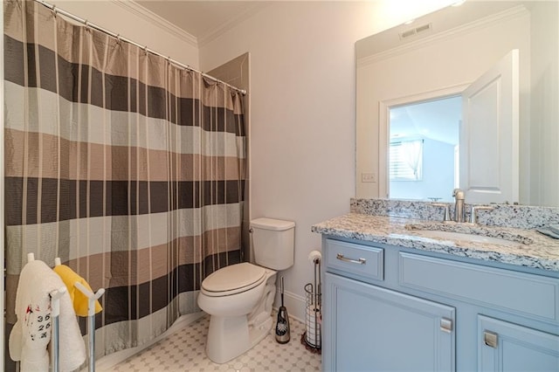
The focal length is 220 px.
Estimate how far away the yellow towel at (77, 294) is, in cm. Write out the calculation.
Opposite edges: (60, 264), (87, 316)
True size ≈ 20.0 cm
Apparent size = √((87 - 60)² + (316 - 264)²) = 59 px
Depth = focal length · true size / apparent size = 220 · 20.0 / 59 = 74.6 cm
